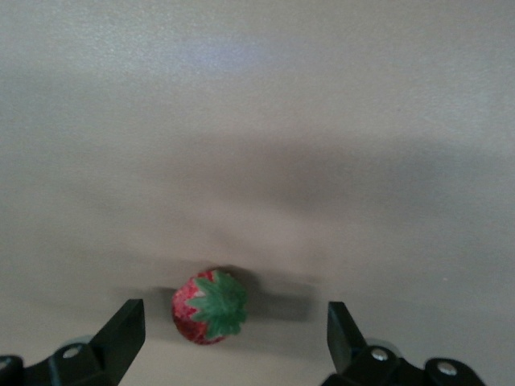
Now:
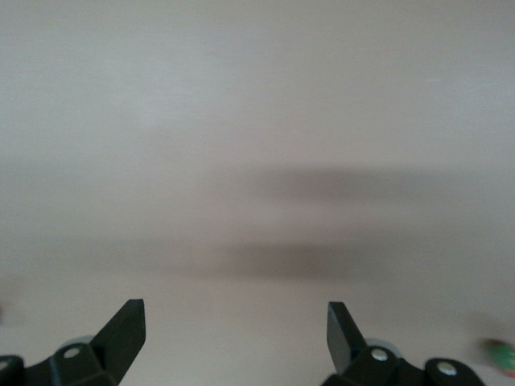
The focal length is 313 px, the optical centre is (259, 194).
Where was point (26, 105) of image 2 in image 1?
out of view
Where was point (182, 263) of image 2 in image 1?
out of view
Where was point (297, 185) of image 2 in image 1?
out of view
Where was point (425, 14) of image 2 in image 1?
out of view
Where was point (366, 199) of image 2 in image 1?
[14, 192]
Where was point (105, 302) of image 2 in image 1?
out of view
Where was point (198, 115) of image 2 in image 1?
out of view
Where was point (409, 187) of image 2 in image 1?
[98, 181]
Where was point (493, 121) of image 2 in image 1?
[267, 65]
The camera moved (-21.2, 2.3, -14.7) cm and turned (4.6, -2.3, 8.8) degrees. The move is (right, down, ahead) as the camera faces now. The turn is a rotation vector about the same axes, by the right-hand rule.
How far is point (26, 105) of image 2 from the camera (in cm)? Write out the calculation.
Same point in image 1: out of view, so can't triangulate
Depth by eye ≈ 29.3 cm
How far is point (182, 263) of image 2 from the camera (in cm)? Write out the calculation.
Same point in image 1: out of view, so can't triangulate
Depth by eye ≈ 31.7 cm
